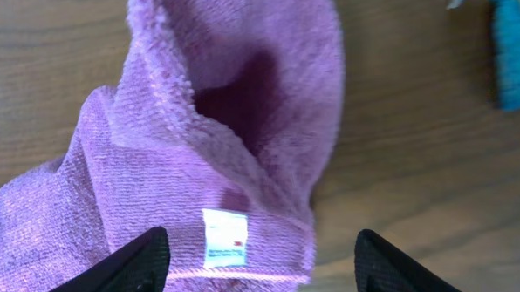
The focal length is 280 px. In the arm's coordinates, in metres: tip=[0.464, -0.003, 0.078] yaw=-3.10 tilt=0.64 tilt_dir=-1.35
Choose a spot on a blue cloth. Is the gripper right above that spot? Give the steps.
Blue cloth: pixel (517, 29)
Going straight down, the gripper lands at: (272, 235)
Offset right in the image: about 0.141 m
Offset up in the image: about 0.116 m
Image right, in the arm's axes = (cos(yaw), sin(yaw)) = (cos(-3.10), sin(-3.10)) = (-0.999, -0.042)
Image up, in the arm's axes = (-sin(yaw), cos(yaw)) = (0.042, -0.999)
Move = offset right * image right + offset up * image up = 0.141 * (-0.999, -0.042) + 0.116 * (0.042, -0.999) = (-0.136, -0.122) m
Goal = tip + move = (0.464, -0.003) + (-0.136, -0.122) = (0.328, -0.125) m
Length of the move = sqrt((-0.136)^2 + (-0.122)^2) = 0.183 m
Lined up (within 0.02 m)? 0.183 >= 0.02, so no
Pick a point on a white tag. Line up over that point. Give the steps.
White tag: pixel (224, 222)
Going straight down, the gripper lands at: (272, 235)
Offset right in the image: about -0.025 m
Offset up in the image: about 0.005 m
Image right, in the arm's axes = (cos(yaw), sin(yaw)) = (cos(-3.10), sin(-3.10)) = (-0.999, -0.042)
Image up, in the arm's axes = (-sin(yaw), cos(yaw)) = (0.042, -0.999)
Move = offset right * image right + offset up * image up = -0.025 * (-0.999, -0.042) + 0.005 * (0.042, -0.999) = (0.025, -0.004) m
Goal = tip + move = (0.464, -0.003) + (0.025, -0.004) = (0.489, -0.007) m
Length of the move = sqrt(0.025^2 + (-0.004)^2) = 0.025 m
Lined up before the move (within 0.02 m)? 0.025 >= 0.02, so no
